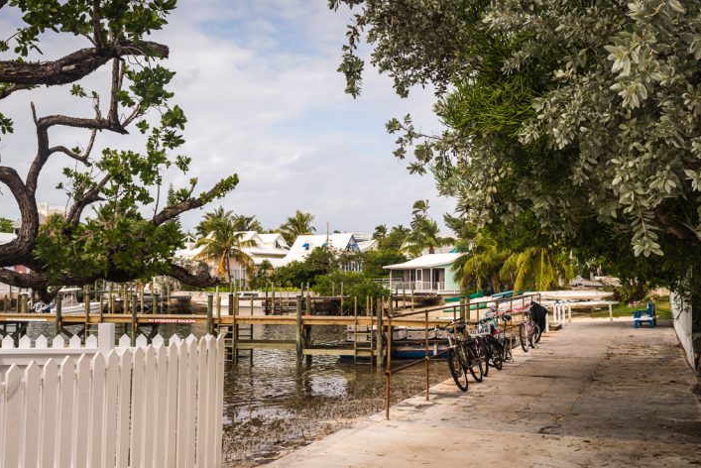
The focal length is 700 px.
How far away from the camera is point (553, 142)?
512 cm

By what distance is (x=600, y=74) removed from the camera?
4.59 m

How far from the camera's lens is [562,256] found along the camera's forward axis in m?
9.77

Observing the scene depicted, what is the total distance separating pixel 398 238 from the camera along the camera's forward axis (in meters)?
79.2

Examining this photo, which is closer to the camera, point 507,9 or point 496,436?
point 507,9

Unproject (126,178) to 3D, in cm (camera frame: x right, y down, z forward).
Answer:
(-155, -38, 488)

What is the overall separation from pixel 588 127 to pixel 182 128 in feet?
9.25

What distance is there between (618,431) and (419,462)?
314 centimetres

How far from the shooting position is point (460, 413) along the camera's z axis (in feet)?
34.3

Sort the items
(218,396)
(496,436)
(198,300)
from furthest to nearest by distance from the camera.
(198,300)
(496,436)
(218,396)

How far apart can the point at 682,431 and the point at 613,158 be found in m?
5.73

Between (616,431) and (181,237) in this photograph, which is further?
(616,431)

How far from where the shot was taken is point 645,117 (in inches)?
176

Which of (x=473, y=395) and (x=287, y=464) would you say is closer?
(x=287, y=464)

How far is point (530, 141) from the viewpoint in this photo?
17.3ft

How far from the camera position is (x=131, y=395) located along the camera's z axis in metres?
5.54

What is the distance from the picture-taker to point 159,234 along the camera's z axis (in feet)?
15.7

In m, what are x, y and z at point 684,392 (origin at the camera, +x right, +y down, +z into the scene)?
(5.74, 2.72, 11.73)

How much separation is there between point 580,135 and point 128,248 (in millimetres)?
3208

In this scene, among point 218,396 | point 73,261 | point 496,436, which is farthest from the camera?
point 496,436

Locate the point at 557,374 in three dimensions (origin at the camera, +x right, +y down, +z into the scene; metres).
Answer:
(4.40, 2.98, 14.60)

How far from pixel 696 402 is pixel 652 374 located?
3.34 m

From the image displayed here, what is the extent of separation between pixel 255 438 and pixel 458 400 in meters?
4.65
